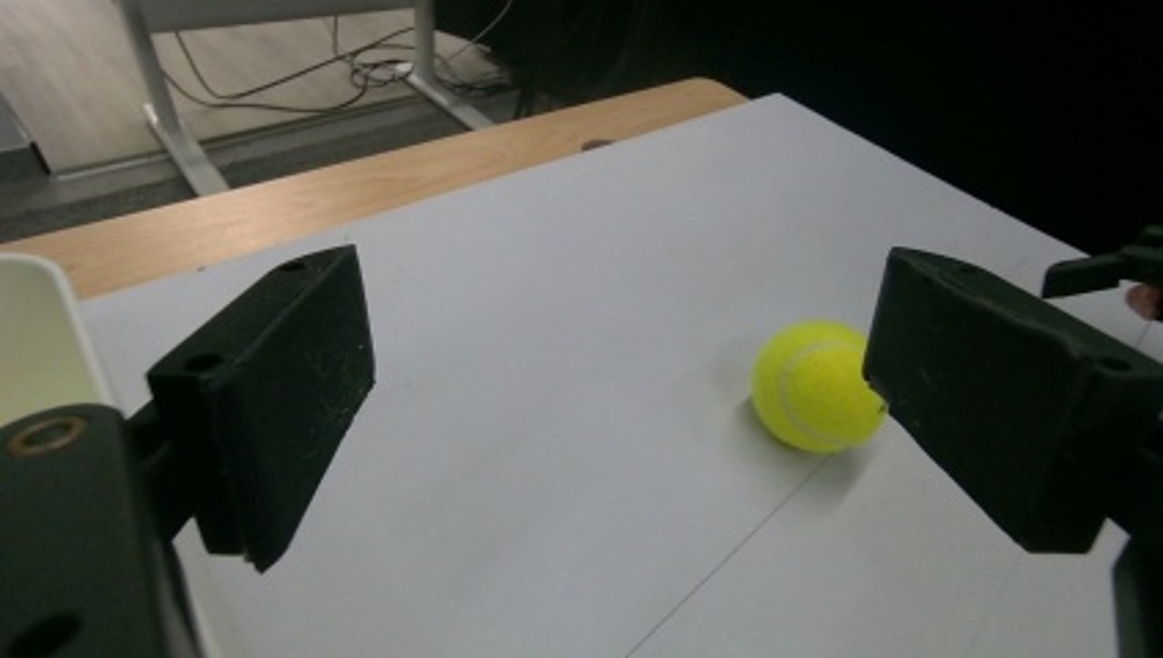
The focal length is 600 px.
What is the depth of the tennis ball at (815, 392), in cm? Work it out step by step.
True size ~ 6.3 cm
Endpoints: (795, 324), (832, 451)
Apparent size = sqrt((832 - 795)**2 + (451 - 324)**2) = 132 px
Distance from the camera = focal length * true size / apparent size = 600 * 6.3 / 132 = 28.6 cm
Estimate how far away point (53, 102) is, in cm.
166.2
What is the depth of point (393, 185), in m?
0.464
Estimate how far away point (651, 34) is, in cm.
154.8
